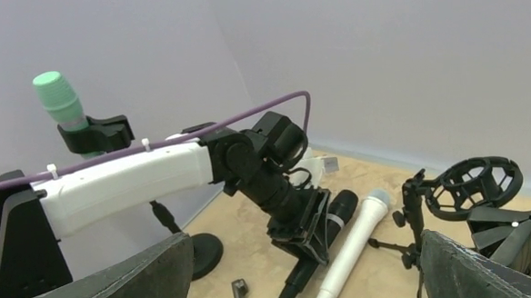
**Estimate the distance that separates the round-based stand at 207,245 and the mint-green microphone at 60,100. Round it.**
0.36 m

